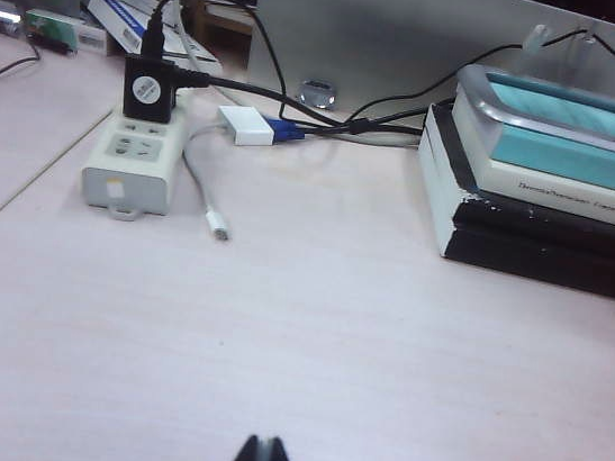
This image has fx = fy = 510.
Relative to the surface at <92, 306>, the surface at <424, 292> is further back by 7.3 centimeters.
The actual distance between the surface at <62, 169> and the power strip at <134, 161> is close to 7.9 centimeters.
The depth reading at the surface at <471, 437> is 26.7 centimeters.
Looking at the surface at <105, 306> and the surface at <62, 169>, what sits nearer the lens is the surface at <105, 306>.
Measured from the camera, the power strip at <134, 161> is 34.9 centimeters away.
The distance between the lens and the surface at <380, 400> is 27.4 centimeters.
